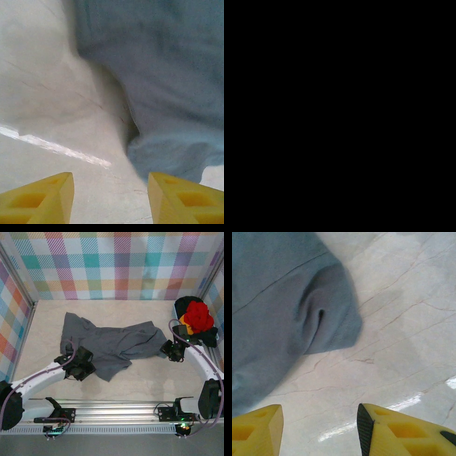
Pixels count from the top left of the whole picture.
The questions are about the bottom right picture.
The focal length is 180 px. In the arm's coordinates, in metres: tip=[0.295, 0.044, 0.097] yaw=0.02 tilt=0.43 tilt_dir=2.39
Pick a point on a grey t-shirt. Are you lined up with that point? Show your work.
Grey t-shirt: at (263, 316)
Where the gripper would land: (348, 366)
Gap right in the image ≈ -0.082 m
Gap up in the image ≈ 0.049 m
Image right, in the arm's axes = (cos(yaw), sin(yaw)) = (cos(0.02), sin(0.02)) = (1.000, 0.020)
Image up, in the arm's axes = (-sin(yaw), cos(yaw)) = (-0.020, 1.000)
Move = gap right × image right + gap up × image up = -0.082 × (1.000, 0.020) + 0.049 × (-0.020, 1.000) = (-0.083, 0.047) m
Goal = tip + move = (0.295, 0.044) + (-0.083, 0.047) = (0.212, 0.091) m
Length of the move = √((-0.083)² + 0.047²) = 0.095 m
Lined up (within 0.02 m)? 0.095 ≥ 0.02, so no
